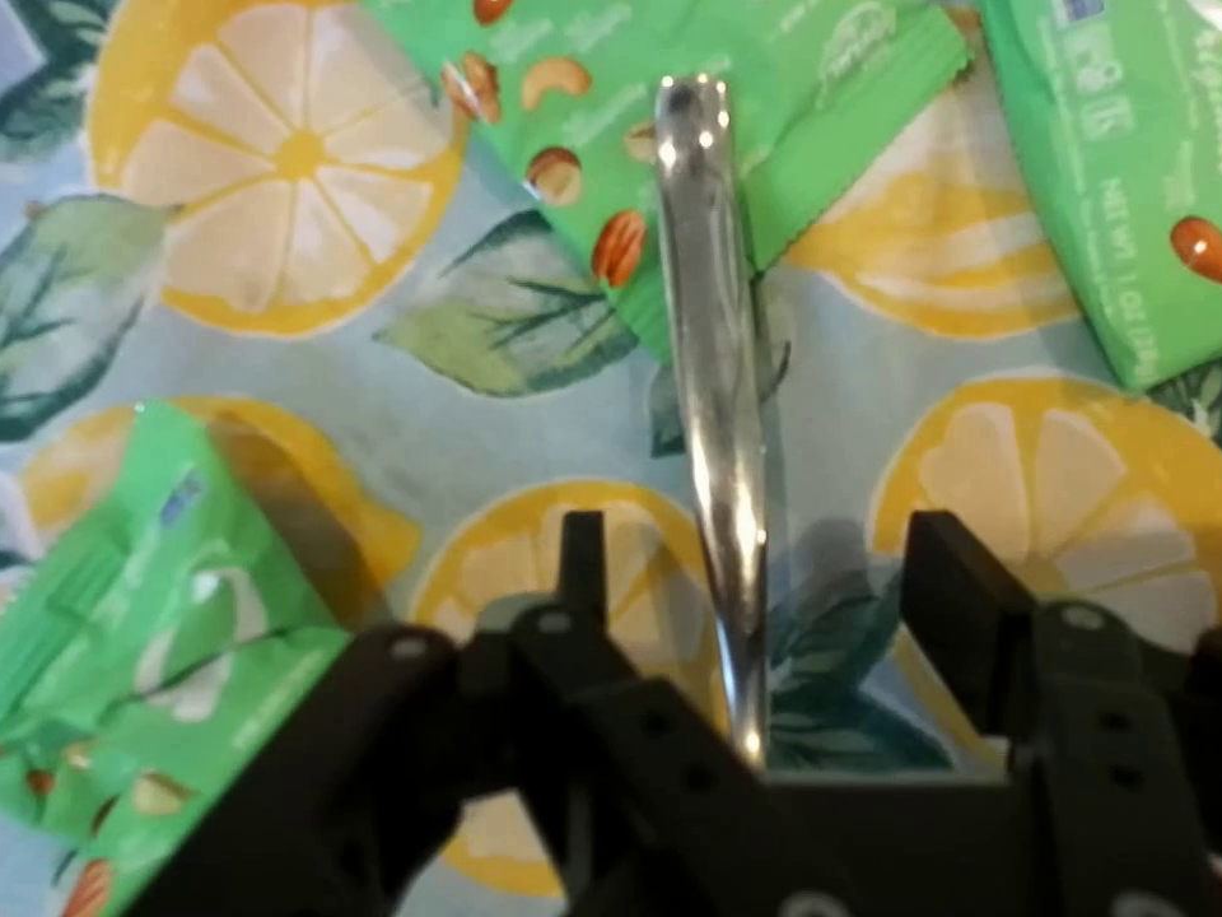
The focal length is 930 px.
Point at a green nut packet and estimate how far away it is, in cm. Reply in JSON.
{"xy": [561, 166], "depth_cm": 18.1}
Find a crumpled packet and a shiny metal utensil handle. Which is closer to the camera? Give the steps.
Crumpled packet: at (141, 638), depth ≈ 14.4 cm
Shiny metal utensil handle: at (716, 382), depth ≈ 17.6 cm
Depths: 14.4 < 17.6
Closer: crumpled packet
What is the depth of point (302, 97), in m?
0.191
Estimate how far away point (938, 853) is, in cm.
8.6
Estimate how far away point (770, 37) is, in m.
0.175
